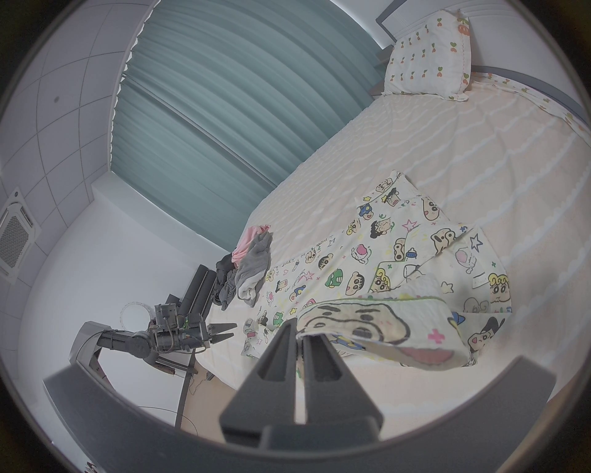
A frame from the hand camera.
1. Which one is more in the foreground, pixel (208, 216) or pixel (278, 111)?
pixel (278, 111)
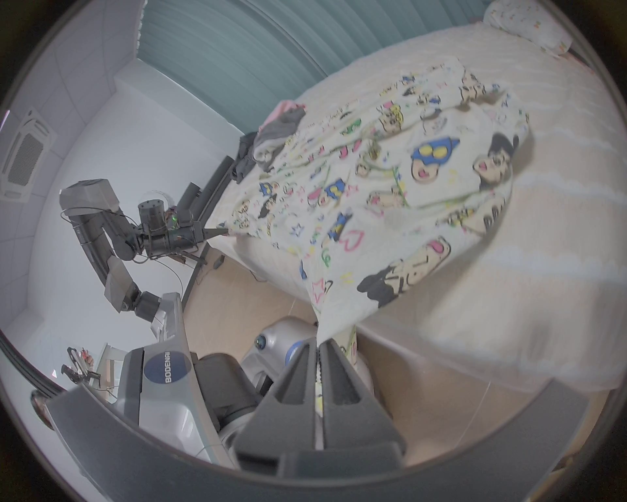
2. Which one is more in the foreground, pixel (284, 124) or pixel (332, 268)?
pixel (332, 268)
